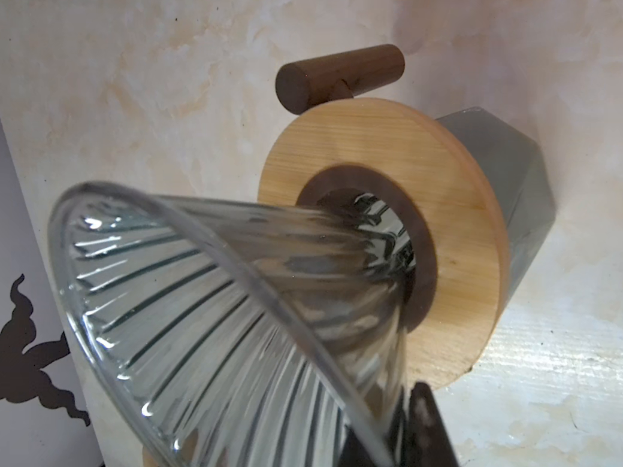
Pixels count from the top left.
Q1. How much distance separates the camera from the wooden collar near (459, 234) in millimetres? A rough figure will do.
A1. 113

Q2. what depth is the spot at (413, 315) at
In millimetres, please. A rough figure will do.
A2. 133

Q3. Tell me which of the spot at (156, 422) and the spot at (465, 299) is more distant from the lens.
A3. spot at (156, 422)

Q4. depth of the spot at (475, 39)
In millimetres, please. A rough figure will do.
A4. 188

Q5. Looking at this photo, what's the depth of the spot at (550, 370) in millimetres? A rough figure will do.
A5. 217

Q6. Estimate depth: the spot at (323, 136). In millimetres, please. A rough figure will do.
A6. 133

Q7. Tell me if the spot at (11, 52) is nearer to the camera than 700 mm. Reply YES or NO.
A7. YES

